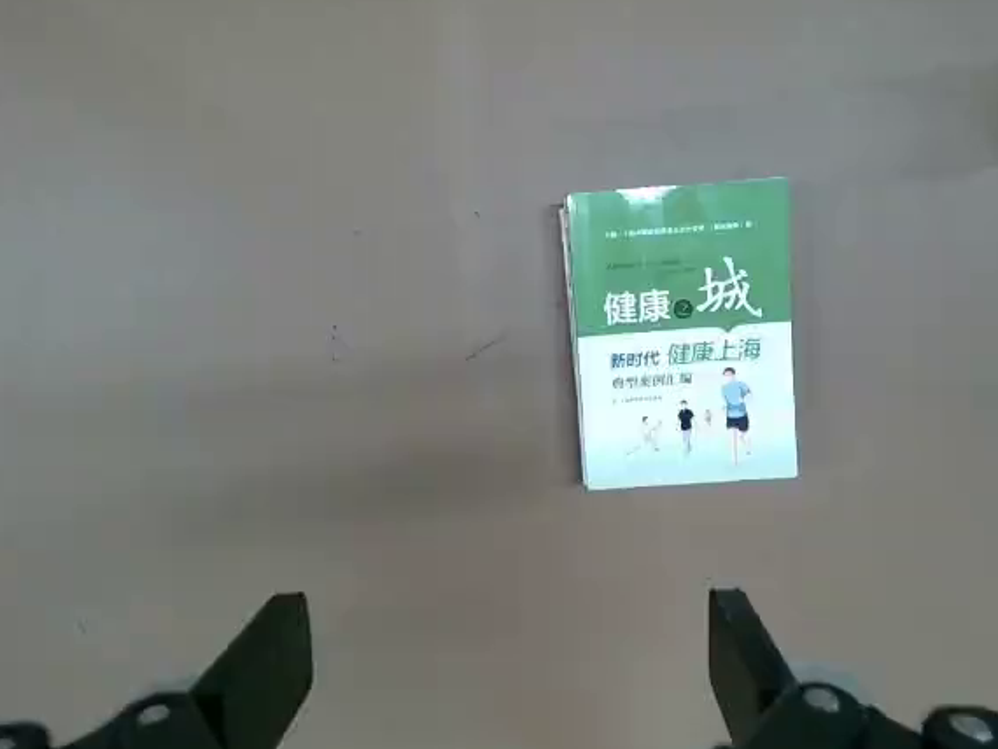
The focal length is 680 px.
Projected onto the approach axis, the distance from the fingertips to the book at x=676, y=270 comes to 39.1 cm.
The TCP must translate sideways to align with the book at x=676, y=270, by 10.5 cm right.
In the eye-in-hand camera, the up/down gap between the gripper's aim and the book at x=676, y=270 is 7.8 cm up.
